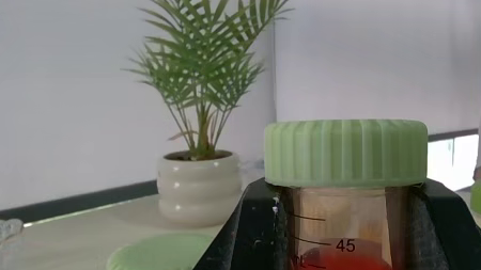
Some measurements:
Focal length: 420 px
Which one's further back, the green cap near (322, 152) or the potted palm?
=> The potted palm.
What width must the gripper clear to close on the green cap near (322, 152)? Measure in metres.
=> Roughly 0.012 m.
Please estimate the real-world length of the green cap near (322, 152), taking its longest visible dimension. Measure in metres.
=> Roughly 0.031 m.
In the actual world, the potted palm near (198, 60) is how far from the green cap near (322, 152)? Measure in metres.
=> Roughly 0.412 m.
